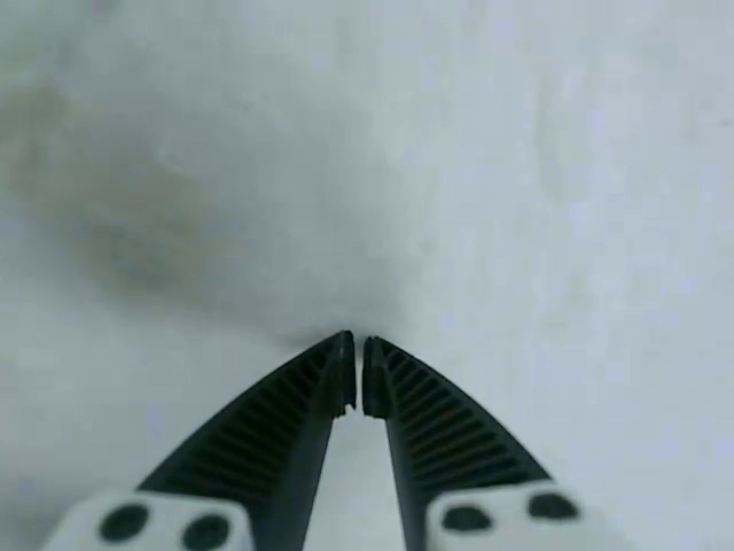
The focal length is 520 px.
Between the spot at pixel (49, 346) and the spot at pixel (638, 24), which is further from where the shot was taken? The spot at pixel (49, 346)
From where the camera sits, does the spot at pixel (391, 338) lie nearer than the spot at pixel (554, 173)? No
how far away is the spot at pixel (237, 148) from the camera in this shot 10.9 centimeters
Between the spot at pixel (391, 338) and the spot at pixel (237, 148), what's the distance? 5.9 centimeters
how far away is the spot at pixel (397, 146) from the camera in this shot 10.7 centimeters
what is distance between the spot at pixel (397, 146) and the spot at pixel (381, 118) 0.6 centimeters
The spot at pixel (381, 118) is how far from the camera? 10.5 centimeters
